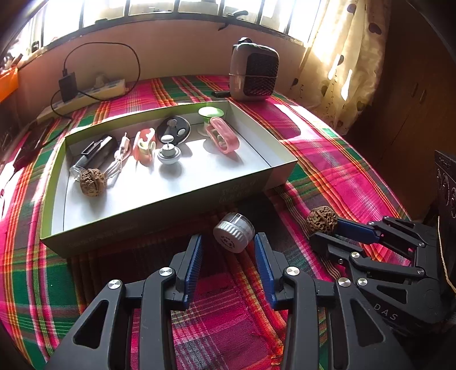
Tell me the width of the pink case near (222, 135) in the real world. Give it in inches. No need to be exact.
about 1in

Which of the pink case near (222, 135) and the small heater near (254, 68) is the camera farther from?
the small heater

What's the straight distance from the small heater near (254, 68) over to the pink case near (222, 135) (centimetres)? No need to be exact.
about 21cm

